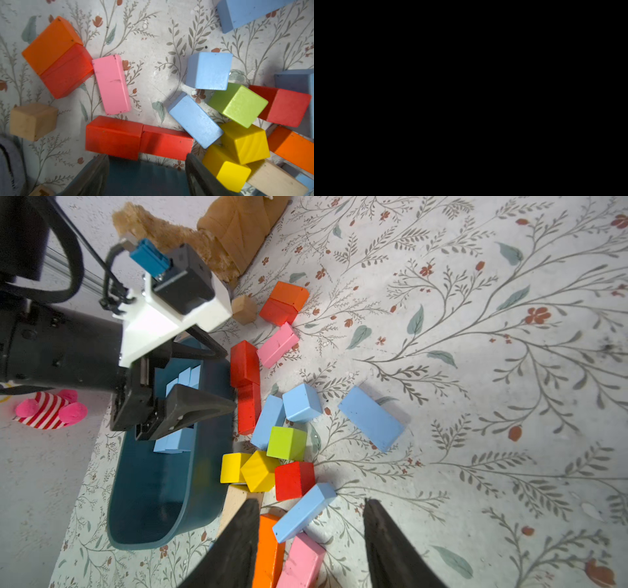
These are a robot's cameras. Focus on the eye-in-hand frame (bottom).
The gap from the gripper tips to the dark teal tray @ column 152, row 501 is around 33.9 centimeters.
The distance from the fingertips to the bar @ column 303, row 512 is 11.6 centimeters.
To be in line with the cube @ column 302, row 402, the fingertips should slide 1.1 centimeters to the left.
